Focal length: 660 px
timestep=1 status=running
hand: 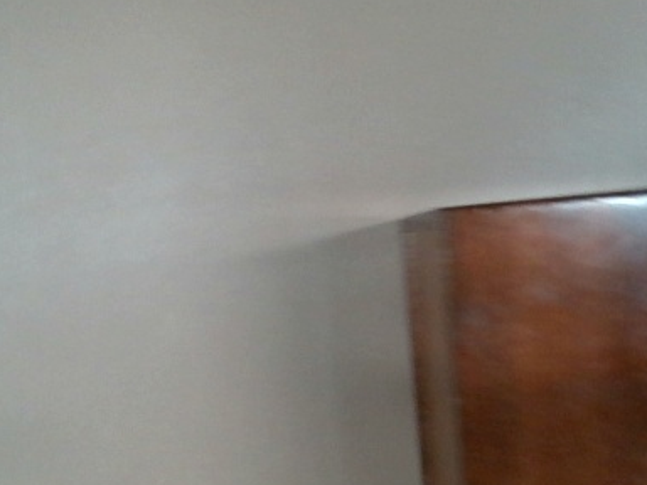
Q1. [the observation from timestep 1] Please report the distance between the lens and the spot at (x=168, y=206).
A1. approx. 59.2 cm

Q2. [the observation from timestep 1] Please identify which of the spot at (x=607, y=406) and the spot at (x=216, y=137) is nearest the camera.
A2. the spot at (x=607, y=406)

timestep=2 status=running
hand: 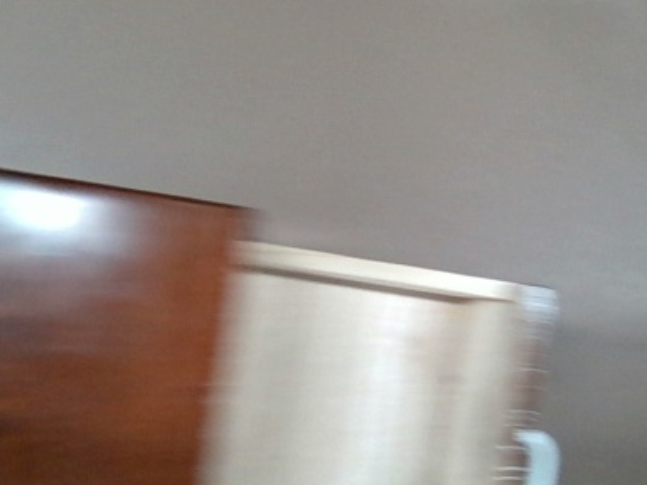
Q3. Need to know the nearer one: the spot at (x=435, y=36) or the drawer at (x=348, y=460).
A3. the drawer at (x=348, y=460)

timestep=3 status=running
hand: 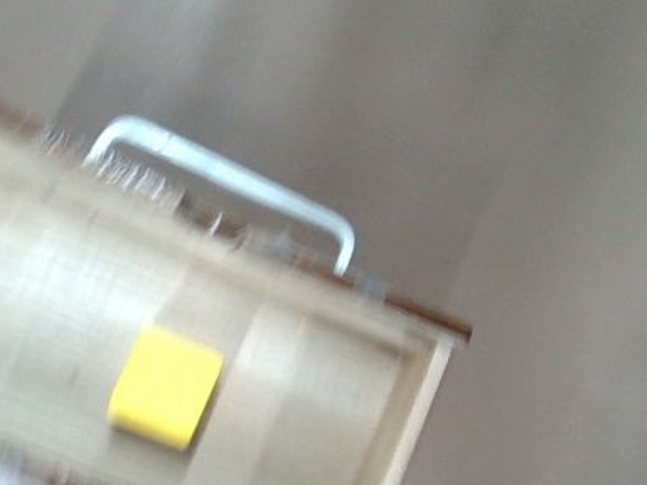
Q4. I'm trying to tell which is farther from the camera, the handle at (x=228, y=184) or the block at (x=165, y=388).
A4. the handle

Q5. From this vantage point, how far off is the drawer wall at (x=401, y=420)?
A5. approx. 39.6 cm

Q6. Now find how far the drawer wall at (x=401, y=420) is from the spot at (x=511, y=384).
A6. approx. 21.8 cm

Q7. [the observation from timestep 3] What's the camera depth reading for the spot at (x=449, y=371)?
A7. approx. 56.7 cm

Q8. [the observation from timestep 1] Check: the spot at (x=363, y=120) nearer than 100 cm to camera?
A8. yes

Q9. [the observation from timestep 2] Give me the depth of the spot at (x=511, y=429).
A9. approx. 34.9 cm

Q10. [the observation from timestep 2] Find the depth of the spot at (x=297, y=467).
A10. approx. 38.0 cm

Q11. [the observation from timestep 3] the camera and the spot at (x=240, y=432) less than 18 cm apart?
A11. no

